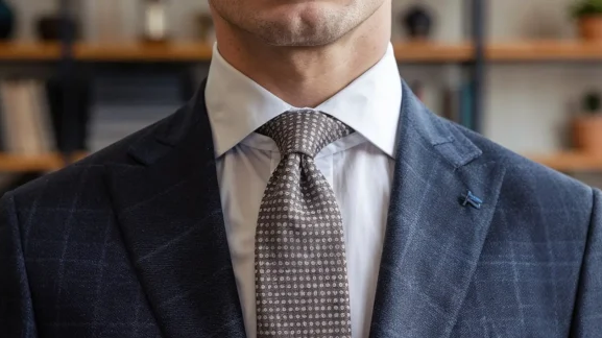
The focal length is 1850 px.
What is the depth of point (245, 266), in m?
1.526
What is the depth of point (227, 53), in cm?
154.9
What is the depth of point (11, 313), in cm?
148.5
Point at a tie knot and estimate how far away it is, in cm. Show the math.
Position in the image: (304, 131)
Edges: (257, 131), (352, 130)
Size in pixels = sqrt((352 - 257)^2 + (131 - 130)^2) = 95 px
Physical size ≈ 7.9 cm
Distance from the camera = focal length * physical size / size in pixels = 1850 * 7.9 / 95 = 153.8 cm
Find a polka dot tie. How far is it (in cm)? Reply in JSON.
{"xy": [304, 318], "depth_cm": 147.8}
